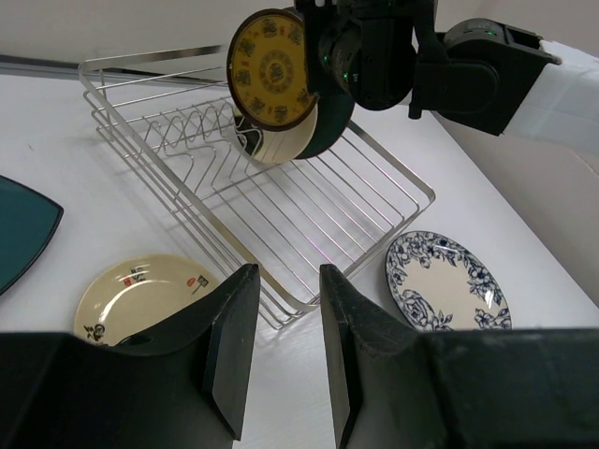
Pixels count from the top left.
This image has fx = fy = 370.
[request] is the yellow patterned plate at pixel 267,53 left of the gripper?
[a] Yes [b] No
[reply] a
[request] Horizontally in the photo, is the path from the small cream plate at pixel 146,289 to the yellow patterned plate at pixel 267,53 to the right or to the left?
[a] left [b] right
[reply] b
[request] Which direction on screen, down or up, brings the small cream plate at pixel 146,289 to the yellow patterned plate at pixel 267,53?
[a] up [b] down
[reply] a
